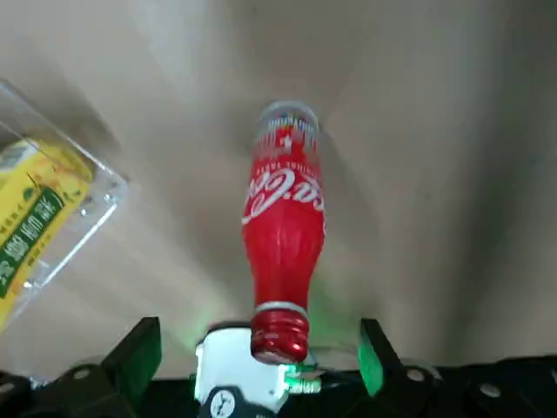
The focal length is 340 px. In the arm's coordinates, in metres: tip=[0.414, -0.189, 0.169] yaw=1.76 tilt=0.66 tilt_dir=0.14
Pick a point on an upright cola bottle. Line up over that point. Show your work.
Upright cola bottle: at (284, 249)
Where the gripper would land: (264, 297)
Error right in the picture ≈ 0.009 m
Error up in the picture ≈ 0.004 m
Picture right, in the arm's axes = (cos(yaw), sin(yaw)) = (cos(1.76), sin(1.76)) = (-0.188, 0.982)
Picture up, in the arm's axes = (-sin(yaw), cos(yaw)) = (-0.982, -0.188)
Move = error right × picture right + error up × picture up = 0.009 × (-0.188, 0.982) + 0.004 × (-0.982, -0.188) = (-0.006, 0.008) m
Target = tip + move = (0.414, -0.189) + (-0.006, 0.008) = (0.408, -0.181) m
Distance to move = √((-0.006)² + 0.008²) = 0.010 m
Already lined up (within 0.02 m)? 0.010 < 0.02, so yes
